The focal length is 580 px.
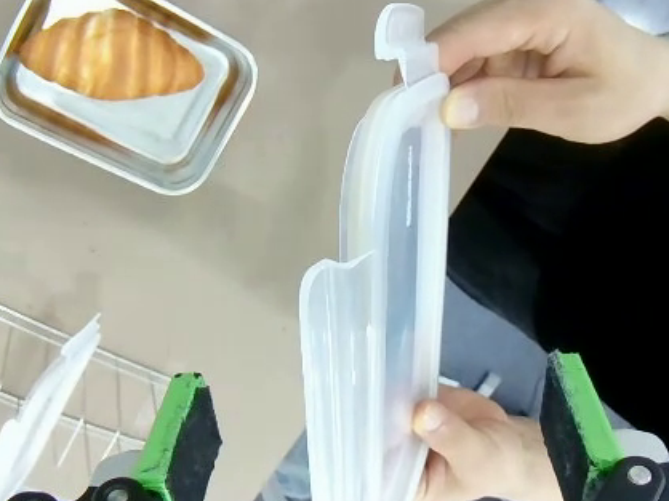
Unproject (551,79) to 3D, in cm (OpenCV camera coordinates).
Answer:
(9.5, -7.6, 23.8)

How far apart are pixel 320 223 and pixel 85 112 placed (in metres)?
0.24

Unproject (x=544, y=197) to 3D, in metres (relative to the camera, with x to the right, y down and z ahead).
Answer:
(0.268, -0.067, 0.708)

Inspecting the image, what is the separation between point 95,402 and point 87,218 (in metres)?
0.20

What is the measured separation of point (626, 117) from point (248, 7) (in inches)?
12.85

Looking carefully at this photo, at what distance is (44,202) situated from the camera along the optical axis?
1.486 ft

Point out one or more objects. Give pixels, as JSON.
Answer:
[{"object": "lid", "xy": [376, 328]}]

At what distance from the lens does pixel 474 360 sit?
200.3cm

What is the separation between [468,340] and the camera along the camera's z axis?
1955 millimetres

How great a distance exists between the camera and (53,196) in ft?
1.49

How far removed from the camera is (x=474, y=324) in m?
1.94

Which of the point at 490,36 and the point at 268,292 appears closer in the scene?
the point at 490,36

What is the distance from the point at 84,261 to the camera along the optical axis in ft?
1.60

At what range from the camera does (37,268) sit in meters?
0.47

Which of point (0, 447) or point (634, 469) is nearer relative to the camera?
point (634, 469)

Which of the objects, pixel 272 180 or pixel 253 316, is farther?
pixel 253 316

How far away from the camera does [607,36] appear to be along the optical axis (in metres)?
0.23

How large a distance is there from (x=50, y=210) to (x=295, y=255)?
0.766 ft
